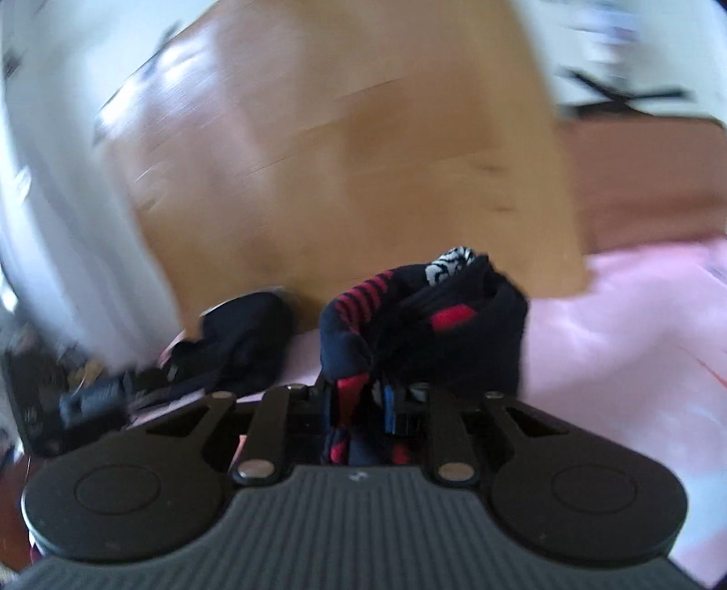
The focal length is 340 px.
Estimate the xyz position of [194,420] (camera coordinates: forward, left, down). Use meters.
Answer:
(0.077, 0.046, 0.029)

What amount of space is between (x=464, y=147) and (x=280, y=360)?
0.368m

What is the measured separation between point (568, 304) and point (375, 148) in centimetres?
32.7

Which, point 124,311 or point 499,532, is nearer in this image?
point 499,532

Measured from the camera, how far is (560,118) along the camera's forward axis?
31.4cm

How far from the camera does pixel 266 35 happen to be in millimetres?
340

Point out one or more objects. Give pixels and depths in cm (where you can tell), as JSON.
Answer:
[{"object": "pink sheet", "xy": [627, 345], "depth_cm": 32.9}, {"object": "bunched navy-and-red striped sock", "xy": [422, 327]}]

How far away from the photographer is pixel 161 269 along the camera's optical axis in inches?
22.36

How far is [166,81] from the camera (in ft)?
1.308

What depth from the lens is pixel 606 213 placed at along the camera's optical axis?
1.130 feet

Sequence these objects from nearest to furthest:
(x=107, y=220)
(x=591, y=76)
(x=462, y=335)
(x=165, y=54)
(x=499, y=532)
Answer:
1. (x=499, y=532)
2. (x=462, y=335)
3. (x=591, y=76)
4. (x=165, y=54)
5. (x=107, y=220)

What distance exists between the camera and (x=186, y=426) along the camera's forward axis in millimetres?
74

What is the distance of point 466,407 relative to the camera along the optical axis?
0.086 metres

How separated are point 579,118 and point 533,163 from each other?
0.291 ft

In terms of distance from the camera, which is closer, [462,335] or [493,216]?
[462,335]

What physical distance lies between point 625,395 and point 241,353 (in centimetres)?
46.1

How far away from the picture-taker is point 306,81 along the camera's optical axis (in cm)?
36.6

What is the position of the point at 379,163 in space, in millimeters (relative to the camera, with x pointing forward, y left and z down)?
(400, -13, -182)
